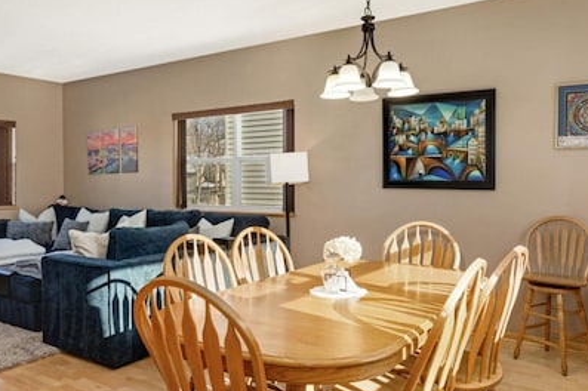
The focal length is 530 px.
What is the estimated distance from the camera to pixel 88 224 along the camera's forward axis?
6.01 metres

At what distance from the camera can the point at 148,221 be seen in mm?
5736

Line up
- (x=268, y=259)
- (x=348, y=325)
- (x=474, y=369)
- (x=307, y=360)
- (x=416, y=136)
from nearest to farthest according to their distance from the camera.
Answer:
(x=307, y=360) < (x=348, y=325) < (x=474, y=369) < (x=268, y=259) < (x=416, y=136)

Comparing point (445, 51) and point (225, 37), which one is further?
point (225, 37)

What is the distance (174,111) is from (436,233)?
3.28m

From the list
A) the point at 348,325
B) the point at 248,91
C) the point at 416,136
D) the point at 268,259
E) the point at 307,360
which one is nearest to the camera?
the point at 307,360

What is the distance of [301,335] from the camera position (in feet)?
5.94

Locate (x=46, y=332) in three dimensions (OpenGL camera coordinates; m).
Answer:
(-1.78, -0.98, -3.75)

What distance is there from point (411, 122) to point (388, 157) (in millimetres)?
346

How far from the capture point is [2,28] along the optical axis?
15.1 feet

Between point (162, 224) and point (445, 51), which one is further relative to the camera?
point (162, 224)

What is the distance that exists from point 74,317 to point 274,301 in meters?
1.90

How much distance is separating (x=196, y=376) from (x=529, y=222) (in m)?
3.11

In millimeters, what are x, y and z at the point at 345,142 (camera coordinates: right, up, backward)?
(462, 473, -4759)

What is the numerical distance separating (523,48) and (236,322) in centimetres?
336

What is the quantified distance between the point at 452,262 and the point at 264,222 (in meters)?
1.94

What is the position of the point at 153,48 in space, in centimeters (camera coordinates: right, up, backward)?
(-145, 151, -536)

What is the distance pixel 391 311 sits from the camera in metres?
2.12

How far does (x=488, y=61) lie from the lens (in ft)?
13.3

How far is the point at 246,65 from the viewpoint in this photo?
537cm

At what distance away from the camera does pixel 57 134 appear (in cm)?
706

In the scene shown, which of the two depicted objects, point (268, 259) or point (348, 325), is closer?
point (348, 325)

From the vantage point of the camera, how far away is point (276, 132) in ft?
17.6
